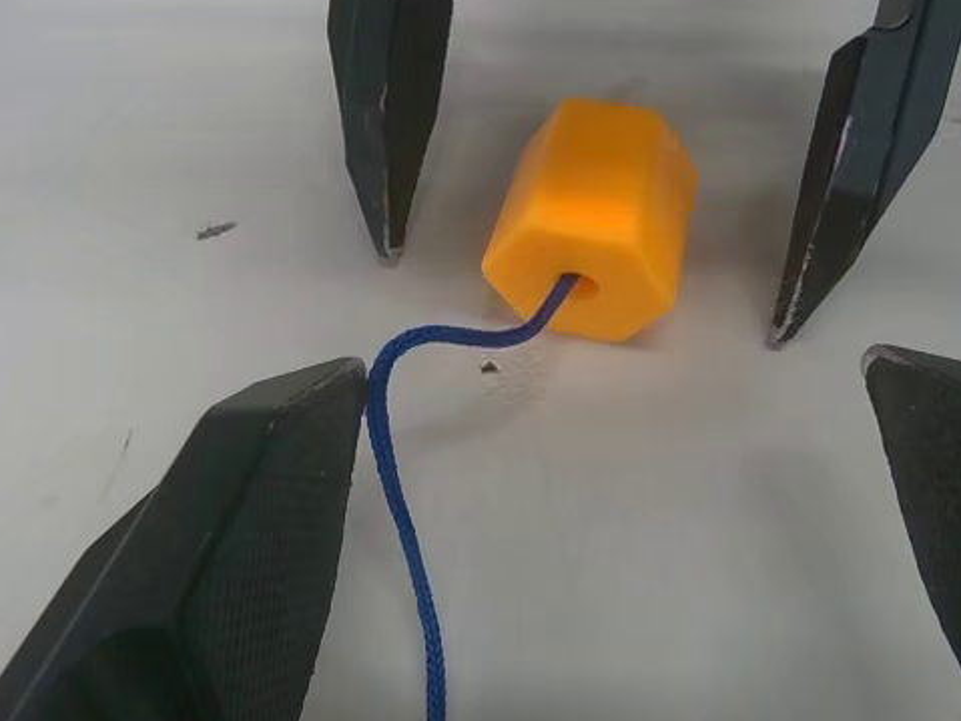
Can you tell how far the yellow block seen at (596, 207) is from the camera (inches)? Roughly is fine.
Somewhere near 5 inches.
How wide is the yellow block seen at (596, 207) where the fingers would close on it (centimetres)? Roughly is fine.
The yellow block seen at (596, 207): about 3 centimetres.
